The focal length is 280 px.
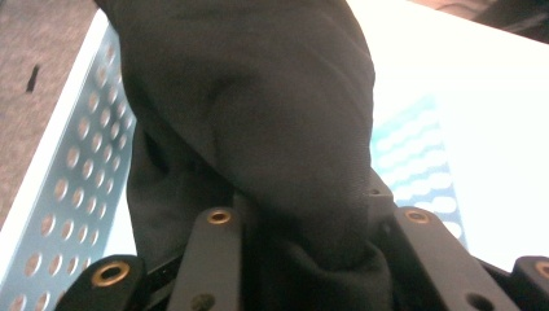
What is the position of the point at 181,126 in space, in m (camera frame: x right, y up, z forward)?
(-0.026, 0.008, 0.079)

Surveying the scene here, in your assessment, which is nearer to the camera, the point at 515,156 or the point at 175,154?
the point at 175,154

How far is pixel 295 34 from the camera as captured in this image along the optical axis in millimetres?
82

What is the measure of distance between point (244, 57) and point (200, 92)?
1.5cm

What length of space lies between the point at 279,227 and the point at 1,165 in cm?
104.9

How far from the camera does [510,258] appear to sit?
0.823ft

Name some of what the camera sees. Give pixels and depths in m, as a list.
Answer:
- basket wall [71,169]: 0.127 m
- dark cloth [259,117]: 0.072 m

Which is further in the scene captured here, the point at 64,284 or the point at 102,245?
the point at 102,245

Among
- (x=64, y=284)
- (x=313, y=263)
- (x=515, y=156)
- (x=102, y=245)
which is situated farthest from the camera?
(x=515, y=156)

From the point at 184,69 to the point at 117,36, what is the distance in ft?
0.33

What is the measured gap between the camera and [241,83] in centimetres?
7.4

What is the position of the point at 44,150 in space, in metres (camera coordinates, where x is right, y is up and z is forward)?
(-0.093, 0.002, 0.112)

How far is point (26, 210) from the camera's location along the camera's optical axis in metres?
0.10

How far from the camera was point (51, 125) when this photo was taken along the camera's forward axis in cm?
11.6

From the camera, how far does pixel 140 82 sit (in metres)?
0.08

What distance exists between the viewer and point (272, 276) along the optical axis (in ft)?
0.22

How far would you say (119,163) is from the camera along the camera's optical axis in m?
0.18
